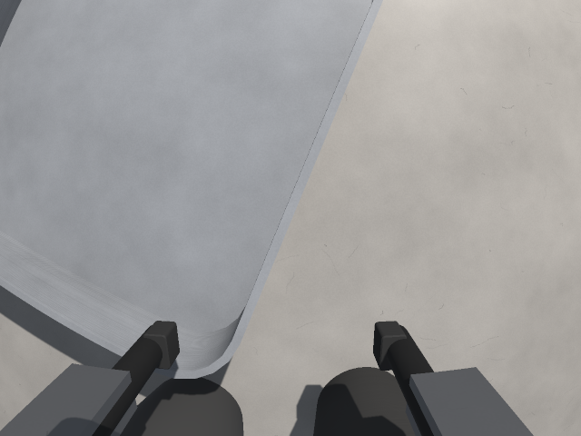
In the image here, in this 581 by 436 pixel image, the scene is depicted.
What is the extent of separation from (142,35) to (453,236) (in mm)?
222

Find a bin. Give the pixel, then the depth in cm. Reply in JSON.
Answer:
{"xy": [132, 154], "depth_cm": 20.7}

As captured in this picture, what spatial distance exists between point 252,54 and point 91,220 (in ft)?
0.45

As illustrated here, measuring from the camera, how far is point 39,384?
22.7 centimetres

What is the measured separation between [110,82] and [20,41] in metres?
0.09

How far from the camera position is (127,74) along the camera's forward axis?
0.664ft

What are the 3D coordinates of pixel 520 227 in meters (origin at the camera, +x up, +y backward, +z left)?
(-0.006, -0.211, -0.145)

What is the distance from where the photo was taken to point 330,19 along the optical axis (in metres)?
0.20

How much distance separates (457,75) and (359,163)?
0.269 ft

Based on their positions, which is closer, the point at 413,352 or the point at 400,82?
the point at 413,352

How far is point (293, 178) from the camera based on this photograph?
20.7 centimetres

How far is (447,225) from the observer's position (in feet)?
0.69

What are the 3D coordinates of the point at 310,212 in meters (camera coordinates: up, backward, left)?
(0.003, -0.212, -0.011)

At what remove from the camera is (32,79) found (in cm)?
20.3

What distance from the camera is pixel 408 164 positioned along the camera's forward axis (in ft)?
0.68

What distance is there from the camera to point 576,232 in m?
0.21
